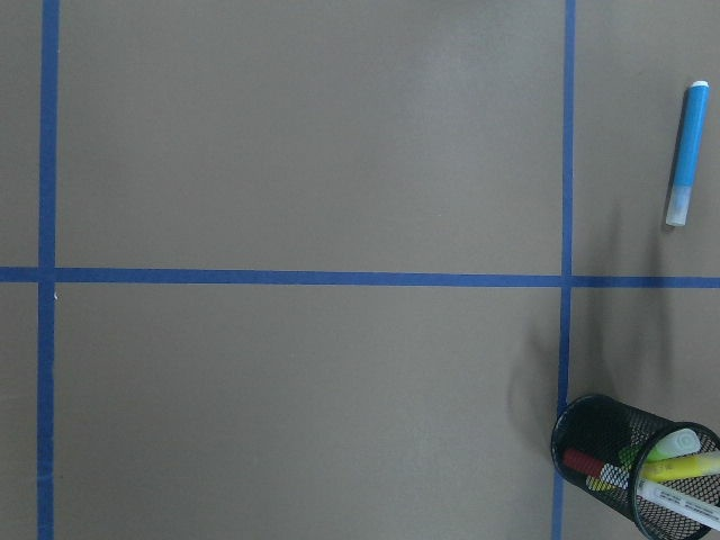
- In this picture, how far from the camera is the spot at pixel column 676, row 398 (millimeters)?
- 484 millimeters
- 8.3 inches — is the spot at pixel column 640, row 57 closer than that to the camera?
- No
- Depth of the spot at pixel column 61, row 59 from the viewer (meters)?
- 0.350 meters
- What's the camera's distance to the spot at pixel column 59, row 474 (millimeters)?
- 356 millimeters
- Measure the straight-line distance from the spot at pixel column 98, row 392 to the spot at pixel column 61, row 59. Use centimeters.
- 22.8 centimeters
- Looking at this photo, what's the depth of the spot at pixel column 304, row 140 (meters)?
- 0.392 meters
